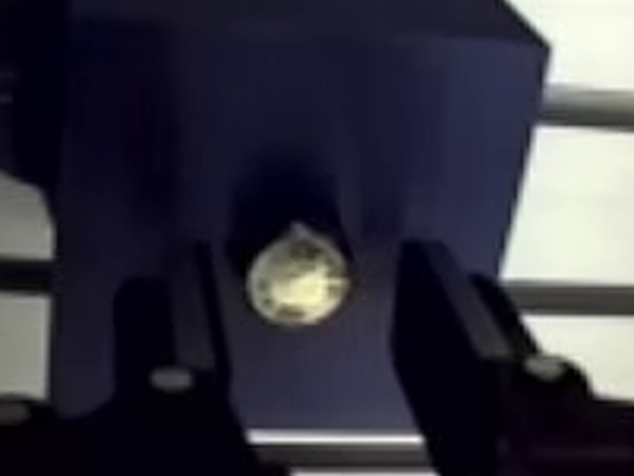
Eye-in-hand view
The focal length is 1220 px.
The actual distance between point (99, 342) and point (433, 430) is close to 5.7 cm.
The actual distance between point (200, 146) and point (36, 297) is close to 10.6 cm.
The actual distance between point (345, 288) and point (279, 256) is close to 1.2 cm.
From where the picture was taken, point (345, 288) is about 18.6 cm away.
